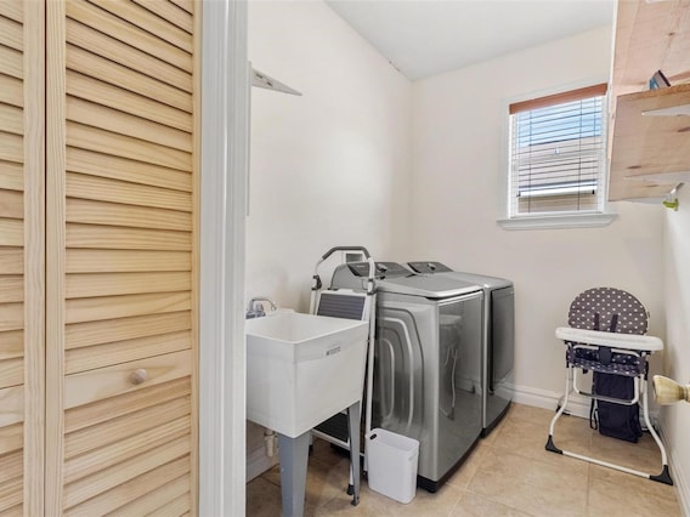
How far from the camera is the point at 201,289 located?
103cm

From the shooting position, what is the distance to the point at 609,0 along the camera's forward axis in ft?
7.33

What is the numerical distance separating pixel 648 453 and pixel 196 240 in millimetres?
2636

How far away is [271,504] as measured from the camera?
1.68 meters

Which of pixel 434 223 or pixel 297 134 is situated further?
pixel 434 223

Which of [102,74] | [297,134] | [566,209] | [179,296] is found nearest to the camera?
[102,74]

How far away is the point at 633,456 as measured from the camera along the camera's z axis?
2020 millimetres

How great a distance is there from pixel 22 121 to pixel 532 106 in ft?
10.0

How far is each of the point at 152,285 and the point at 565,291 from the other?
269 cm

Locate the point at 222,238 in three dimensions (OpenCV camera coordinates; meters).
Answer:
(-0.34, -0.06, 1.02)

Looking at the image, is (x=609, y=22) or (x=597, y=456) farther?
(x=609, y=22)

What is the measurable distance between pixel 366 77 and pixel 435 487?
8.72 feet

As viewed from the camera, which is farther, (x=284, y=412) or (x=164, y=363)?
(x=284, y=412)

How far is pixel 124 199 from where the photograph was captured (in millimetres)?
889

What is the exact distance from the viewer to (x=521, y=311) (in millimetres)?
2791

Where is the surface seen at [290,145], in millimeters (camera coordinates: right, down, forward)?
(-308, -653, 2106)

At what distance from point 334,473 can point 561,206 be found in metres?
2.39

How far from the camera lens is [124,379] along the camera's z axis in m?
0.89

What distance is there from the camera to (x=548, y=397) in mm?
2665

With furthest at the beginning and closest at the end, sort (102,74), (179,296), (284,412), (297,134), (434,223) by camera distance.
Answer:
(434,223)
(297,134)
(284,412)
(179,296)
(102,74)

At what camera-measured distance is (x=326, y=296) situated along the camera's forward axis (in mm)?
2008

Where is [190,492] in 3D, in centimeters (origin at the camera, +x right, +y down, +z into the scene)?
(-43, 65, 103)

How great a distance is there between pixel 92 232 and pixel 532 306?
2783mm
